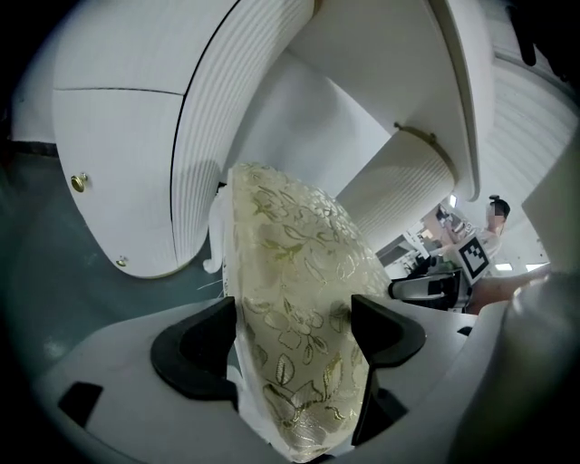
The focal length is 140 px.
Query: How far is it from the spot at (285,149) over to the spot at (389,223)? (Unit: centimeters) A rough figure will do.
Result: roughly 54 cm
Query: How far is the spot at (285,120) from where the picture was taken? (Unit: centimeters) A rough figure will do.
Result: roughly 49 cm
Query: distance from camera to the spot at (352,144)? (Unit: centimeters) A rough figure will do.
Result: roughly 63 cm
Query: I wonder if the spot at (228,136) is further away from the camera than the spot at (404,151).
Result: no
Query: Need to know the nearer one: the spot at (389,223) or the spot at (256,112).
Result: the spot at (389,223)
Query: Find the depth of the spot at (285,149). (Unit: centimeters) A rough figure will do.
Result: roughly 60 cm
Query: Length of the straight line joining the spot at (256,112) and the spot at (285,120)? (Unit: centimeters) A rough figure will do.
Result: roughly 13 cm
